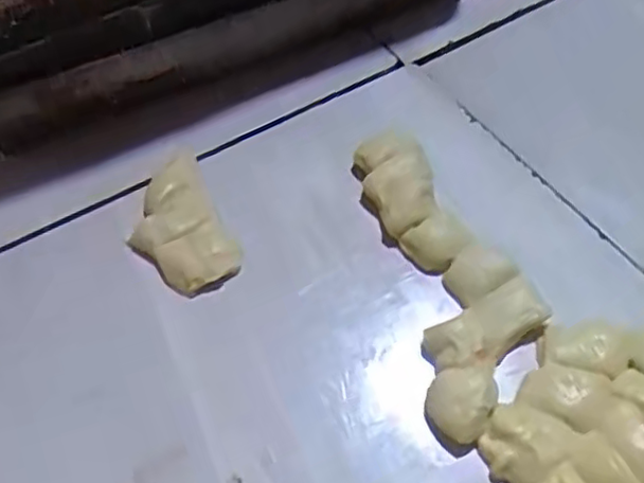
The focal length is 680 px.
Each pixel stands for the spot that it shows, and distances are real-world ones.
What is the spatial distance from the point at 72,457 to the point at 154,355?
8.8 cm

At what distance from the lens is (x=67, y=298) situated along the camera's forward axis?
19.09 inches

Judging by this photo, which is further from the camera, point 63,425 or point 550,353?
point 63,425

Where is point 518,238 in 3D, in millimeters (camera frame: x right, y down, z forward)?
(156, -2, 536)

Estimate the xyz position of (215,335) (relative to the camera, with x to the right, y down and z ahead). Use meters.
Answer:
(-0.075, 0.066, 0.480)

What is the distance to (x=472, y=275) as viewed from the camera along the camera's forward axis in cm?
45.6

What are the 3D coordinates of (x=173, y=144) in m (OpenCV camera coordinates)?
(-0.118, -0.077, 0.539)

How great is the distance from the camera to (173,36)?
1.748ft

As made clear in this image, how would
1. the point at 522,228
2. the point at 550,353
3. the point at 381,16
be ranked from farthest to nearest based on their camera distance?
the point at 381,16 > the point at 522,228 > the point at 550,353

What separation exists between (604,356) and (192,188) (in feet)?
0.985

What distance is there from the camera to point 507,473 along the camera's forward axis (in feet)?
1.262

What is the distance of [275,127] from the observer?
0.558m

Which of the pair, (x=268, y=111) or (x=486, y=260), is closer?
(x=486, y=260)

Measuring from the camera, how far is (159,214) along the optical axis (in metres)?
0.485

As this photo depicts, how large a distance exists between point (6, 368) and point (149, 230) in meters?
0.135

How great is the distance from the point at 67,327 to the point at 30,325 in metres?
0.025

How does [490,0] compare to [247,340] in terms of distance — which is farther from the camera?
[490,0]

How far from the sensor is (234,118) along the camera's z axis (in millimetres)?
551

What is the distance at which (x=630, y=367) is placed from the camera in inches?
16.33

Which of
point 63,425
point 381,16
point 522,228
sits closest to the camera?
point 63,425

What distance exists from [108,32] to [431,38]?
281mm

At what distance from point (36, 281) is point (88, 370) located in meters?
0.075

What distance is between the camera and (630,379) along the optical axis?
1.339ft
